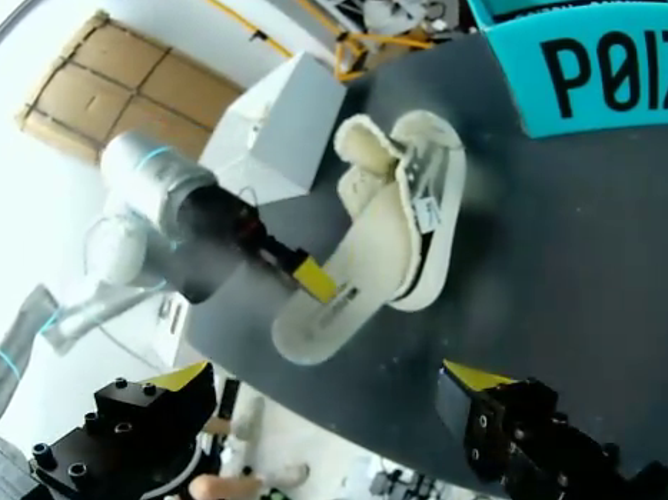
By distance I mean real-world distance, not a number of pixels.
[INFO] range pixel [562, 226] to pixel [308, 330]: 27 centimeters.
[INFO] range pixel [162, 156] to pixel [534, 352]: 46 centimeters.
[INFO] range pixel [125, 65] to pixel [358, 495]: 229 centimeters.
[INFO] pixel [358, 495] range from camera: 84 centimeters.
